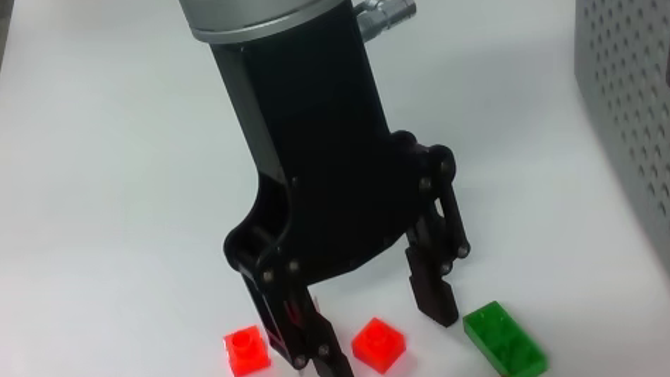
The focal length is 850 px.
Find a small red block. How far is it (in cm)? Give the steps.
Position in the image: (380, 343)
Edges: (360, 329), (397, 360)
Size in the image = √((397 − 360)² + (360 − 329)²) = 48 px
Real size ≈ 1.9 cm
Distance from the camera = focal length × real size ÷ size in the image = 850 × 1.9 ÷ 48 = 33.6 cm
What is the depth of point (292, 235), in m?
0.273
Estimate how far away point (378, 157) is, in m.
0.275
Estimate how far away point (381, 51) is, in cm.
48.5
